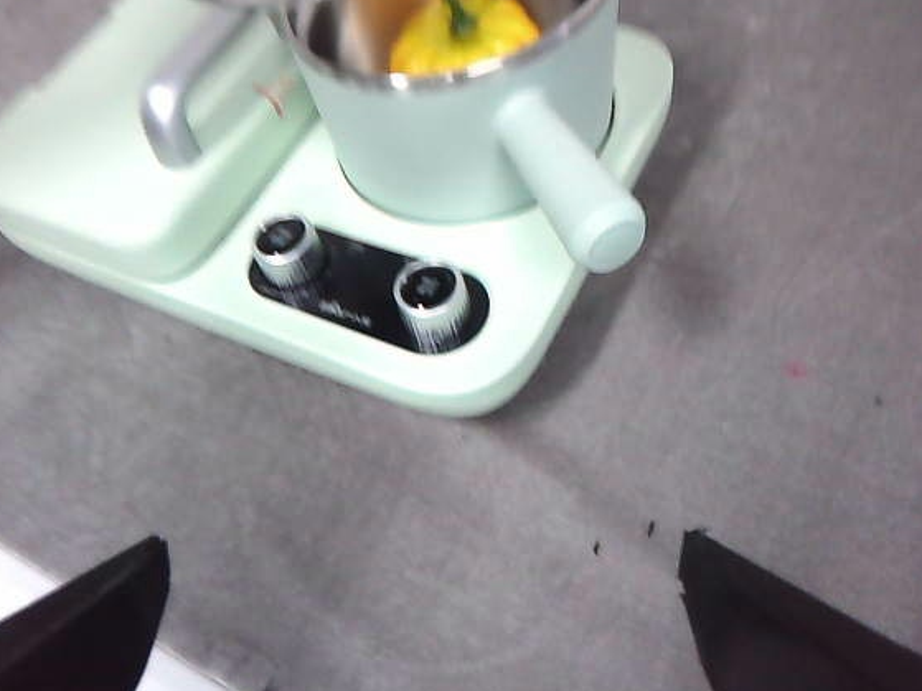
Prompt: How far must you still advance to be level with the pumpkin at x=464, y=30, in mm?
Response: Counting only the direction the gripper points, the pumpkin at x=464, y=30 is ahead of the jaw tips by 287 mm.

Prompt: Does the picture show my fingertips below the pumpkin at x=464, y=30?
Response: Yes.

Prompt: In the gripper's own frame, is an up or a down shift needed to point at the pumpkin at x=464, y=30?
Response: To aim directly at the pumpkin at x=464, y=30, the end effector must shift, in its own frame, up.

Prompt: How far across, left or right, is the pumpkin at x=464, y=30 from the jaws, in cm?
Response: The TCP must translate sideways to align with the pumpkin at x=464, y=30, by 1.9 cm to the right.

